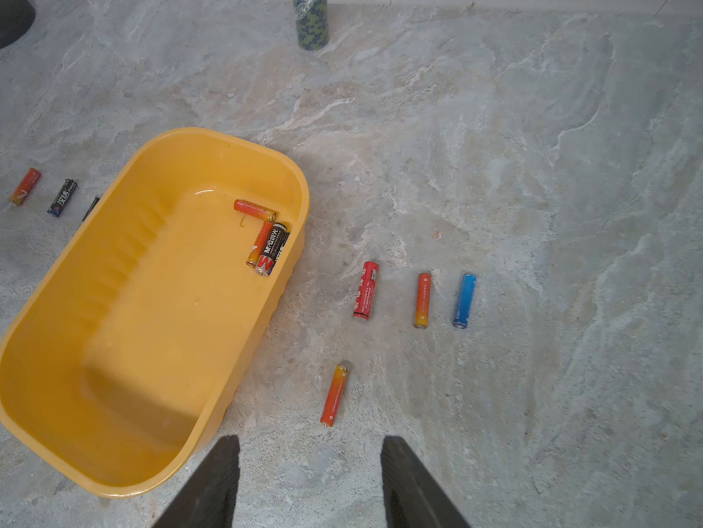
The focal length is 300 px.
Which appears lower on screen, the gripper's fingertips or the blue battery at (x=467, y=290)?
the gripper's fingertips
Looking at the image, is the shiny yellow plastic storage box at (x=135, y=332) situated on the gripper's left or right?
left
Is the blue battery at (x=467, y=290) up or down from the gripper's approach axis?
down
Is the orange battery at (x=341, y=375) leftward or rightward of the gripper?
right
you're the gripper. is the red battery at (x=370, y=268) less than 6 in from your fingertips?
no
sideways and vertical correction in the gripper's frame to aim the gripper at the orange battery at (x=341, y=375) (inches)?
right by 0.9, then down by 3.2
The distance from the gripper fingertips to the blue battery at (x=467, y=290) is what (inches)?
8.1
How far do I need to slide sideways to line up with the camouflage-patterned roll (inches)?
left by 0.3
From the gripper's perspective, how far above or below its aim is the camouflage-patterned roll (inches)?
up by 7.1
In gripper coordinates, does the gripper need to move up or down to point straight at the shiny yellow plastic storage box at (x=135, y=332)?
down
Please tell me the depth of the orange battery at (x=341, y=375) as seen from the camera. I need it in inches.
9.3
